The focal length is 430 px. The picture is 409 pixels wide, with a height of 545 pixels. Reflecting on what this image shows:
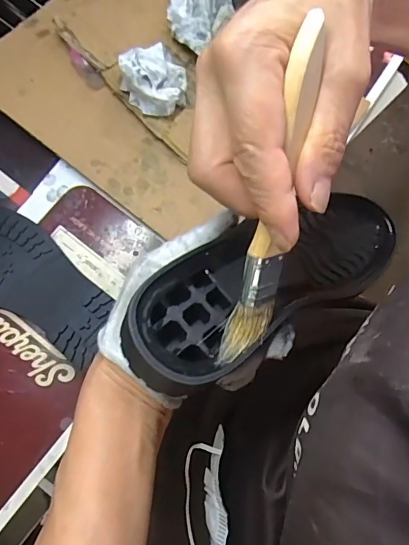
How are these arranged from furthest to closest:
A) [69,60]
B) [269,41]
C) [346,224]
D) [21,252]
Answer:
[69,60] → [21,252] → [346,224] → [269,41]

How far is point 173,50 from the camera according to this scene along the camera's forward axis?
432 mm

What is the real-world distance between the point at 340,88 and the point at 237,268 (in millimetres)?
101

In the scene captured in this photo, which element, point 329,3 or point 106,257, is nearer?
point 329,3

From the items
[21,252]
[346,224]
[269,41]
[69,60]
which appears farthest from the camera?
[69,60]

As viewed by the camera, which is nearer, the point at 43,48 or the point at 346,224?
the point at 346,224

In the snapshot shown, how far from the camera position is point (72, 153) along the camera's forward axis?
1.284 ft

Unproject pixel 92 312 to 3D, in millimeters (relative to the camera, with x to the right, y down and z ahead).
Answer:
(-93, 33, 356)

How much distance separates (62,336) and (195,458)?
5.69 inches

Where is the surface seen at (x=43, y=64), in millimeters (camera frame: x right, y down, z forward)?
(-155, -199, 412)

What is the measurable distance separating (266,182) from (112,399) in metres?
0.149

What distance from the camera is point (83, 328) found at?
0.354m

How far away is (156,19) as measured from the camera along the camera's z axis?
1.506 feet

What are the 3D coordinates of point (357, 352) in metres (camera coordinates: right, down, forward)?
(0.072, 0.037, 0.202)

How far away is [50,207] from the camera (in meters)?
0.395

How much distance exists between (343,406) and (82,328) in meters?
0.233

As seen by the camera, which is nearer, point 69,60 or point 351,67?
point 351,67

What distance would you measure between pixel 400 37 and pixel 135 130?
9.54 inches

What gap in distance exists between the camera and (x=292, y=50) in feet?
0.538

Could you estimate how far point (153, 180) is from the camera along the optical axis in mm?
398

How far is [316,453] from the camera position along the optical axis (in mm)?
188

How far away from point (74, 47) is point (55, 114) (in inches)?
2.80

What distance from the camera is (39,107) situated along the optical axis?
40.0 centimetres
